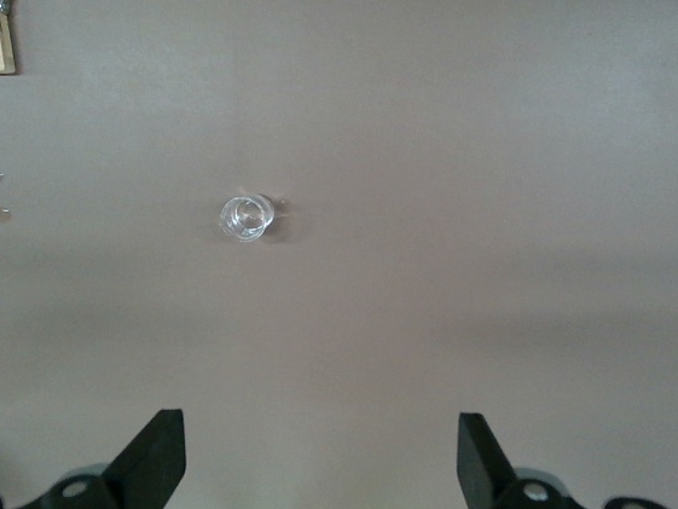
- distance from camera to the surface at (x=560, y=17)?
- 48.7 cm.
- In the actual world, the surface at (x=653, y=125) is how far from the surface at (x=201, y=218)?
- 52.8 cm.
- Where along the depth axis is the surface at (x=28, y=223), counting from the camera?
- 57.9 cm.
- Between the surface at (x=28, y=223) and the surface at (x=560, y=17), how far is it?
- 65.8 cm.
- Who's farther from the camera here, the surface at (x=653, y=125) or the surface at (x=10, y=255)?
- The surface at (x=10, y=255).
- What's the z-distance of the surface at (x=201, y=218) from the camera?
- 56.3 cm.
- Is the surface at (x=288, y=281) more than 20 cm from where the picture was taken? Write 1 for yes and 0 for no.
- 1
